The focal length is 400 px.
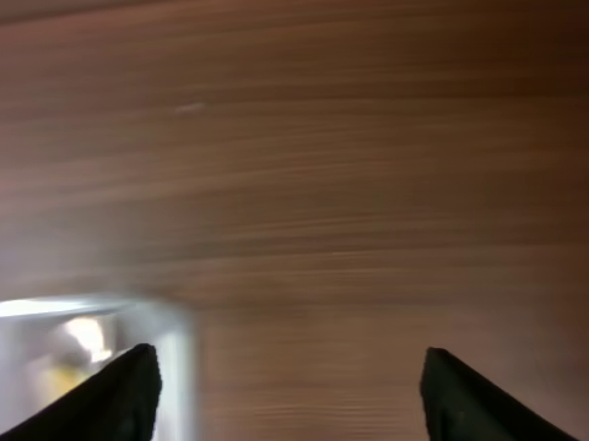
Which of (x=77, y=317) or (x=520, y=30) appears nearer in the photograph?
(x=77, y=317)

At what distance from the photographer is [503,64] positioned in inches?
12.77

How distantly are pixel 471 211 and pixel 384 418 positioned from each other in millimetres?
167

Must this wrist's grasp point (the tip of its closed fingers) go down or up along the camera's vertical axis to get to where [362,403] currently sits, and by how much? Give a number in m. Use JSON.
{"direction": "down", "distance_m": 0.098}

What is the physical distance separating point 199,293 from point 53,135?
0.19 meters

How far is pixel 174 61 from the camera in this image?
338 millimetres

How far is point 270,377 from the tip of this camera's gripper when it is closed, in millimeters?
216

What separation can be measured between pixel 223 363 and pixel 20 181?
228 mm

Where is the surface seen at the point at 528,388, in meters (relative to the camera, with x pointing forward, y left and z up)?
(0.284, -0.167, -0.121)

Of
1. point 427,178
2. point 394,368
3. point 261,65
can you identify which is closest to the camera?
point 394,368

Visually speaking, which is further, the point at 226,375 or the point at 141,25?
the point at 141,25

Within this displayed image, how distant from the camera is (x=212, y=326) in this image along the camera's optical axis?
11.89 inches

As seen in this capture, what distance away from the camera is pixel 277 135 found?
12.73 inches

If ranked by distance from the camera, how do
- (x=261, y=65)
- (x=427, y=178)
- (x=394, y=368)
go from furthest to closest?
(x=261, y=65) > (x=427, y=178) > (x=394, y=368)

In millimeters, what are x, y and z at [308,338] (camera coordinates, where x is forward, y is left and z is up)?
(297, -11, -88)

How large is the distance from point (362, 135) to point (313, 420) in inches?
8.67

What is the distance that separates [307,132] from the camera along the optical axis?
1.058 feet

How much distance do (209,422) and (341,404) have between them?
98mm

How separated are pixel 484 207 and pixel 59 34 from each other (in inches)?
15.34

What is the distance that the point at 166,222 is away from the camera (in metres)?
0.32

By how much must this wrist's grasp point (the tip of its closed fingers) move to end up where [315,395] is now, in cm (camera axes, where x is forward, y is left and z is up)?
(19.6, -1.7, -9.3)

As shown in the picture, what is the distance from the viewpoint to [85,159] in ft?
1.08

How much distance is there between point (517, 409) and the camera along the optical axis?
64 mm

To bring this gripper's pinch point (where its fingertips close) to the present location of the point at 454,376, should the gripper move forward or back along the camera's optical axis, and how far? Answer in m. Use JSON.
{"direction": "back", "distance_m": 0.018}

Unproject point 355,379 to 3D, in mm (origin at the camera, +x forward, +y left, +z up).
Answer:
(291, -44, -116)

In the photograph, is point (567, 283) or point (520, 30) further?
point (520, 30)

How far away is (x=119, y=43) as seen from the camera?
0.34 meters
